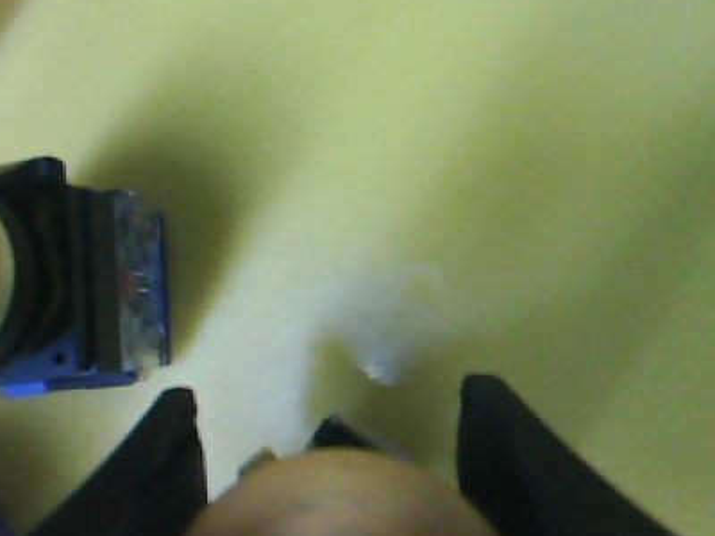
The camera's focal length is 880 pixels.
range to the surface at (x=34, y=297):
13.7 centimetres
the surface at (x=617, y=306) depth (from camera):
17.3 centimetres
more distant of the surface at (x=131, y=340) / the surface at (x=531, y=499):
the surface at (x=131, y=340)
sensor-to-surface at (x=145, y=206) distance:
17.9 centimetres
